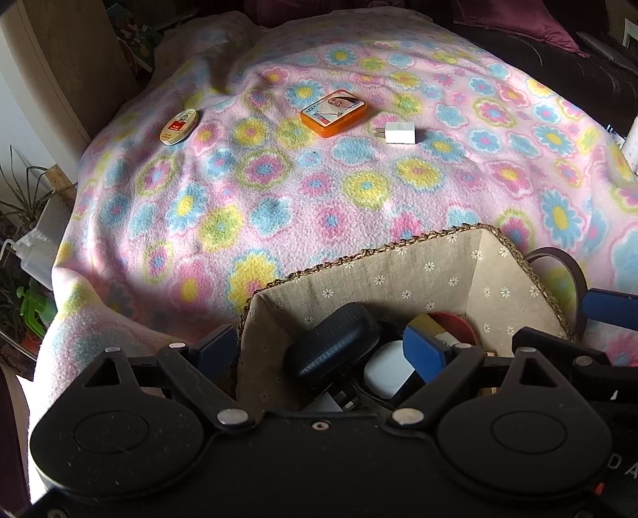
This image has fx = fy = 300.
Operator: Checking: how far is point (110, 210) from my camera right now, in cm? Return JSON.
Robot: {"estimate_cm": 32.4}
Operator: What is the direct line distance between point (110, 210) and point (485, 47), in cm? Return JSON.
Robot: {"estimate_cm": 104.3}
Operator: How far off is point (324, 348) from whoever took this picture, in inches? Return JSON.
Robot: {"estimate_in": 9.0}
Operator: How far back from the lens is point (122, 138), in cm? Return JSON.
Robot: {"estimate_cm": 39.7}
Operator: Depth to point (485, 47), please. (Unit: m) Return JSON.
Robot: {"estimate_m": 0.642}
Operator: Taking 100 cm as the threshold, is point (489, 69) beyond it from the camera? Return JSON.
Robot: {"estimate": false}
